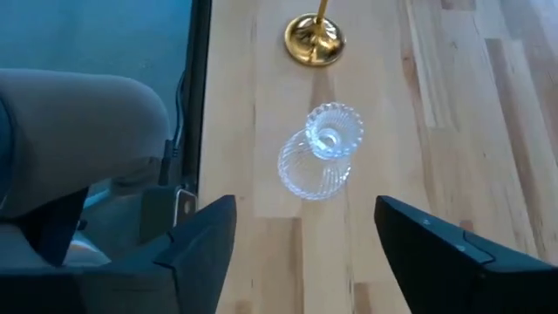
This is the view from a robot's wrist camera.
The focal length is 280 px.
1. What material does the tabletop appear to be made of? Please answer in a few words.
Light-coloured wood planks
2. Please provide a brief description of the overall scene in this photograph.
A clear, ribbed object with a scalloped rim rests on a light brown tabletop, and the round base of a shiny gold item is visible near the top edge. Two dark gripper jaws enter from the bottom, and a pale, rounded piece of equipment appears on the left.
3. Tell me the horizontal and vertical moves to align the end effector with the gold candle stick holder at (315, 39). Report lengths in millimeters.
Right 20 mm / up 68 mm
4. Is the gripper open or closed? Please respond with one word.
Open
